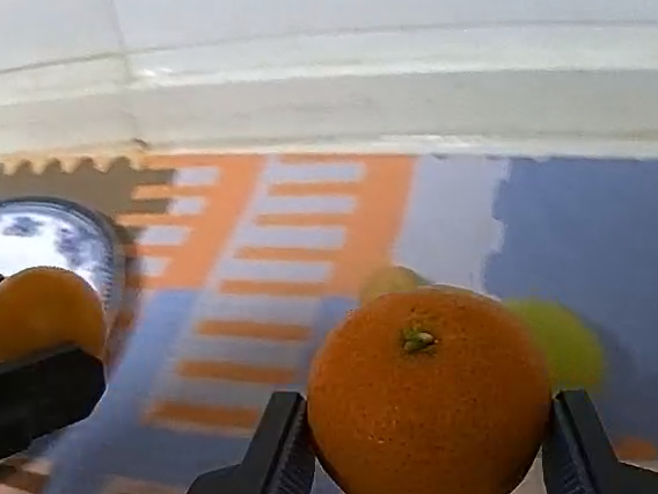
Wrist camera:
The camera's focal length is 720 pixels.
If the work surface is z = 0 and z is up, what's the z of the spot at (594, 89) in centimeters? 2.7 cm
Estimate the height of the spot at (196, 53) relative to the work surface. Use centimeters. 5.2 cm
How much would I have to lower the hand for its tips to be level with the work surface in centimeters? 10.1 cm
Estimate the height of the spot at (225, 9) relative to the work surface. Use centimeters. 7.8 cm
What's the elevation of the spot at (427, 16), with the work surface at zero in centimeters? 6.4 cm
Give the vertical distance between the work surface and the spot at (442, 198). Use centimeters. 0.0 cm
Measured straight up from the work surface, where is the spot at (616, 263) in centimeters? 0.0 cm
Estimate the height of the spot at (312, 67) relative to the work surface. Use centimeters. 4.0 cm
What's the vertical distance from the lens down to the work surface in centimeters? 20.8 cm
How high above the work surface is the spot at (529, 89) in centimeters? 2.7 cm
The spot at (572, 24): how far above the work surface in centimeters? 5.8 cm
